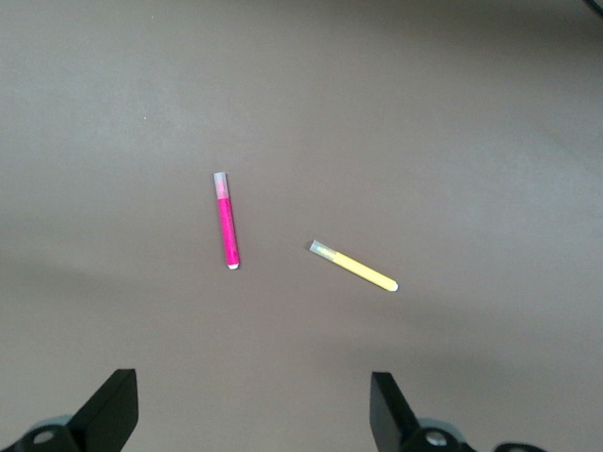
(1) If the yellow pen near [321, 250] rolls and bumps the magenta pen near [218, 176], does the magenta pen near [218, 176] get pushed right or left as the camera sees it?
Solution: left
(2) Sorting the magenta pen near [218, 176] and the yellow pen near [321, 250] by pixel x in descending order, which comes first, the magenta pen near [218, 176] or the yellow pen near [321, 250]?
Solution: the yellow pen
